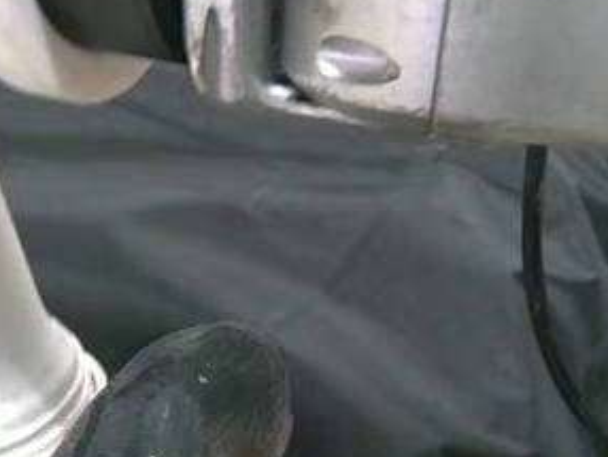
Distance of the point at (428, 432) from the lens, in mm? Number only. 272
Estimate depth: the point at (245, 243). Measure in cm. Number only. 35.6
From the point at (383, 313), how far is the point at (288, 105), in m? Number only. 0.202
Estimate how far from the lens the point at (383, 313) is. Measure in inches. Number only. 12.7
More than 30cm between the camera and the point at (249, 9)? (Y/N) N
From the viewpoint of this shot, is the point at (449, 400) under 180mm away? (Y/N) N
